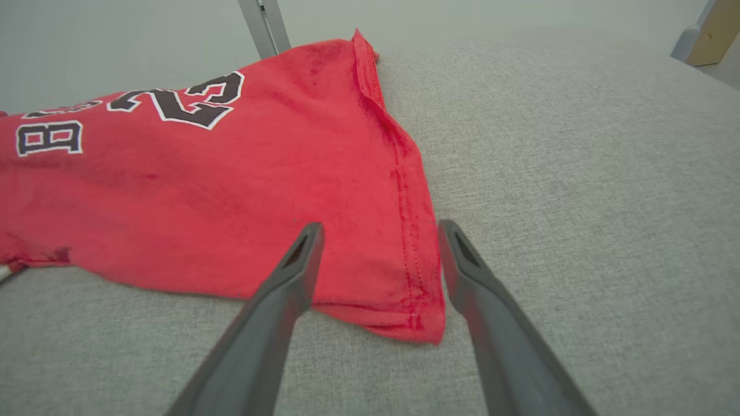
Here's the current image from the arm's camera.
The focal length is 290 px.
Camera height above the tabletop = 13.8 cm
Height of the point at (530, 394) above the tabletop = 7.1 cm
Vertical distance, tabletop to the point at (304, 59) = 2.1 cm
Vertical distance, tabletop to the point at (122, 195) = 1.9 cm
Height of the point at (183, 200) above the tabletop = 1.5 cm
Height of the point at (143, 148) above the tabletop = 3.4 cm
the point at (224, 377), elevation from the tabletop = 7.9 cm
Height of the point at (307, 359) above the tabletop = 0.0 cm
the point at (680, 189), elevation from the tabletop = 0.0 cm
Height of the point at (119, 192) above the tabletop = 2.0 cm
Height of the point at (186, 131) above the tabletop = 3.3 cm
